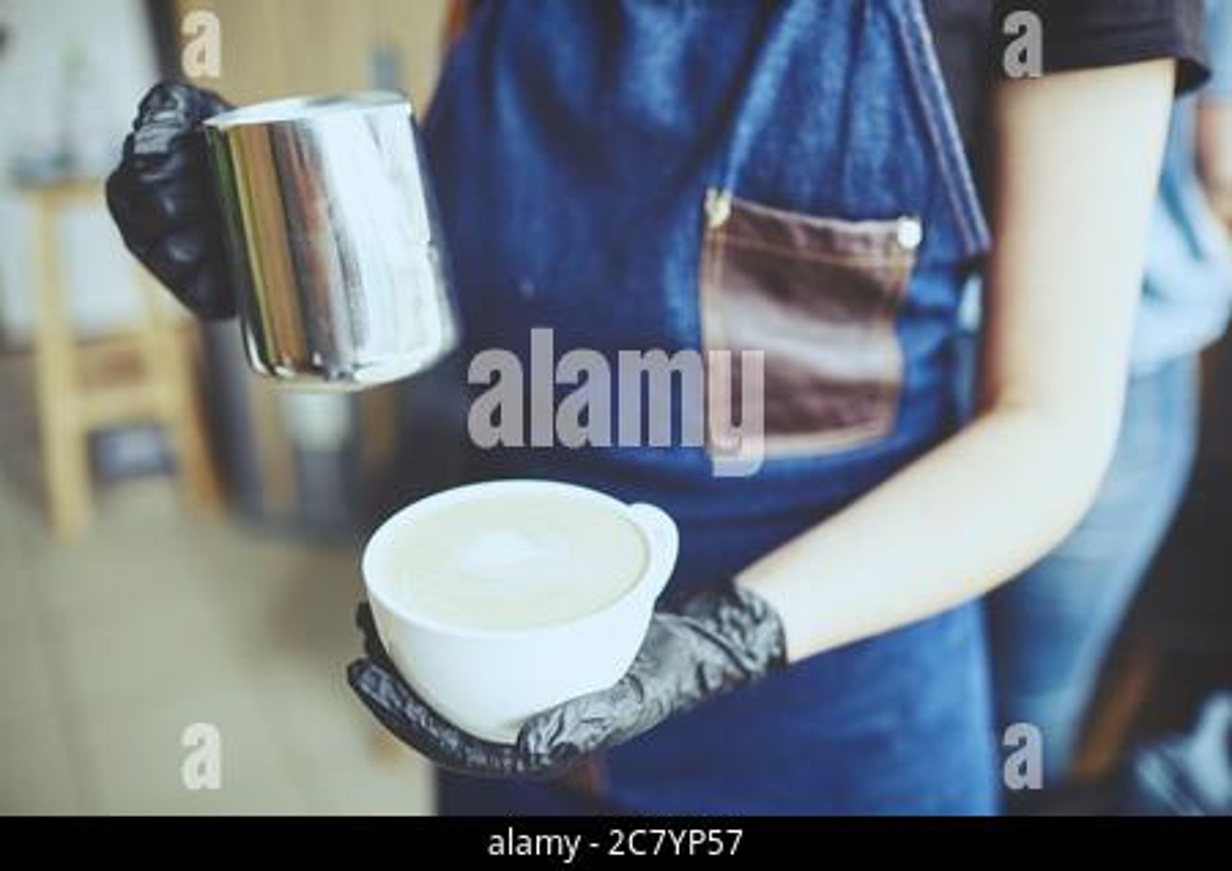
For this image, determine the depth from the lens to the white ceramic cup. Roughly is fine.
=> 25 in
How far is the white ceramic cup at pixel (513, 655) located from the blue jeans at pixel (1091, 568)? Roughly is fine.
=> 27 in
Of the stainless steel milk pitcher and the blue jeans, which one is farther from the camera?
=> the blue jeans
